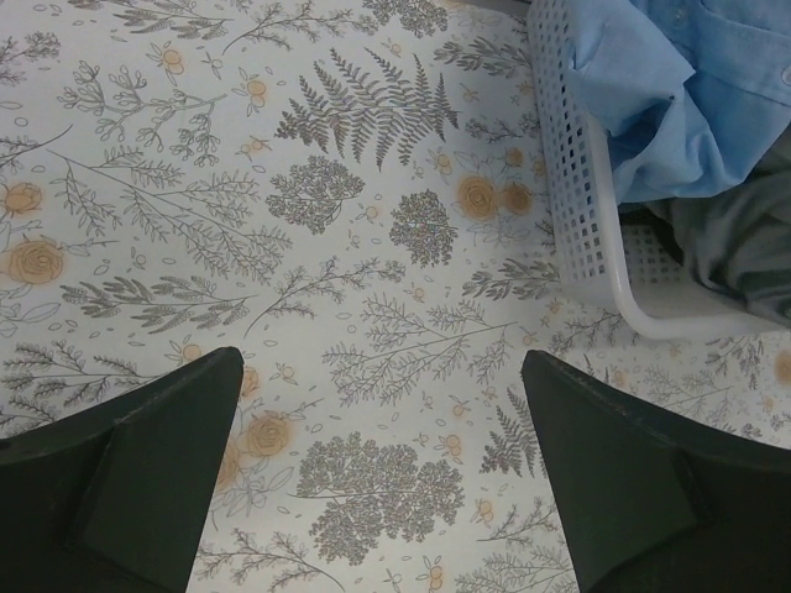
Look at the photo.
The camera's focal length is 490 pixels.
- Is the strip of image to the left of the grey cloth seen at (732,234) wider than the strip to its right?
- Yes.
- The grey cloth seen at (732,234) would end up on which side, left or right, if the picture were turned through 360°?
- Right.
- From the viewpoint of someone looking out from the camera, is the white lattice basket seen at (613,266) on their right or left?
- Right.
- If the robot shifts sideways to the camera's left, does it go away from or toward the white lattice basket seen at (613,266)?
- Away from.
